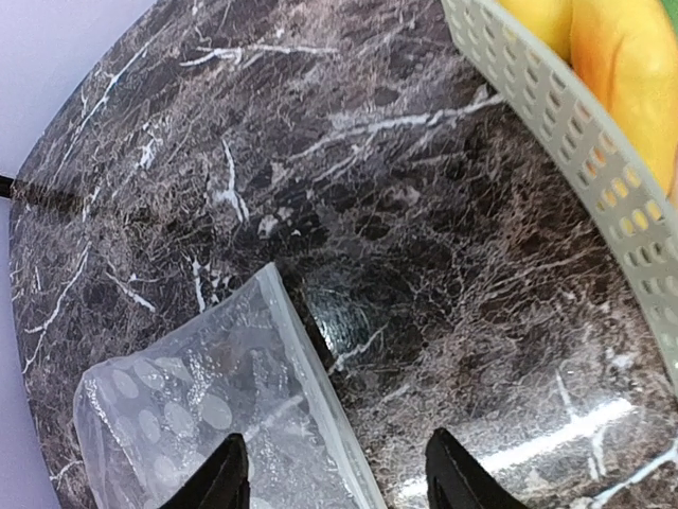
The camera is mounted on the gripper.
[request] What's the remaining forward stroke to the basket at [608, 175]?
[reply] approximately 5.0 cm
[request] Does the basket at [608, 175] lie left or right of the jaws?
[reply] right
[request] Determine the vertical component, in the gripper camera image, of the basket at [608, 175]'s offset from the gripper's pointing line.
[reply] up: 7.1 cm
